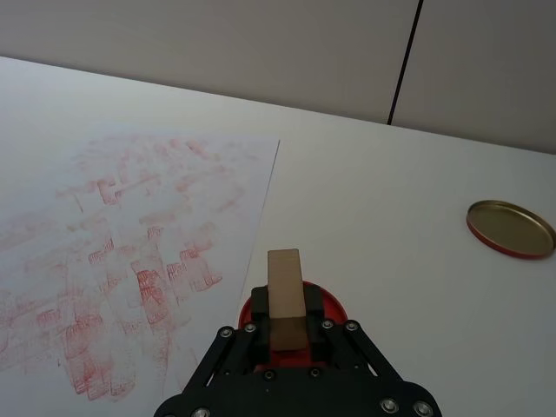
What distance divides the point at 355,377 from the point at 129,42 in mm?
522

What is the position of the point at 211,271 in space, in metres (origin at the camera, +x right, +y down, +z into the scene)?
(-0.047, 0.043, 0.234)

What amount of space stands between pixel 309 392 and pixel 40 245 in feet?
0.754

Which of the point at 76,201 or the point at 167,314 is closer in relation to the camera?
the point at 167,314

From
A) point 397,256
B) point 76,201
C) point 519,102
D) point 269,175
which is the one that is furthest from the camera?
point 519,102

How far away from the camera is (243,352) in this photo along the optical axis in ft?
0.432

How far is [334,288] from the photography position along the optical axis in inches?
9.05

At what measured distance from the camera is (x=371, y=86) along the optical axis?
43.4 centimetres

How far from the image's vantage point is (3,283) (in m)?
0.214

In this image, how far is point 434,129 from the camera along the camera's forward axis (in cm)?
44.2

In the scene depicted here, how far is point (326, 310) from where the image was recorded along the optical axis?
20.2 centimetres

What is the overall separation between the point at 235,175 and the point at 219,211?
0.056 metres

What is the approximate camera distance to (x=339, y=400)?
98 mm

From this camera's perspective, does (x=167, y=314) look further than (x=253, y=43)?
No

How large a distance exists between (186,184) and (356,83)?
0.262 metres

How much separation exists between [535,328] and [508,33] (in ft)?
1.050

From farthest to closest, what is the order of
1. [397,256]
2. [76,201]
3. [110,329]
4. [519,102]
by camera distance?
[519,102], [76,201], [397,256], [110,329]

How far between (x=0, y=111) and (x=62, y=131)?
0.096 metres

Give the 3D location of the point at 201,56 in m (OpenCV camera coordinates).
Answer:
(-0.107, -0.207, 0.464)

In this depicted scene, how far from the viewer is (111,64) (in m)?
0.500

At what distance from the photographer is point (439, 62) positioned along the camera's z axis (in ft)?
1.314

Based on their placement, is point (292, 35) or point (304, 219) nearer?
point (304, 219)

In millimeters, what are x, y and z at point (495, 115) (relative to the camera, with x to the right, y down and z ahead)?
(266, -114, 416)
